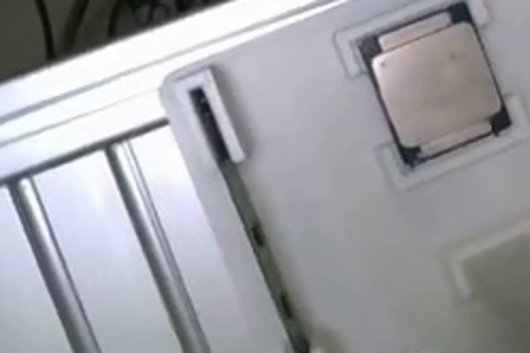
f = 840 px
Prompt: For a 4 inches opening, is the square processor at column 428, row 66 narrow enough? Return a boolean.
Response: true

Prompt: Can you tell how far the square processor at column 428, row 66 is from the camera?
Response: about 317 millimetres

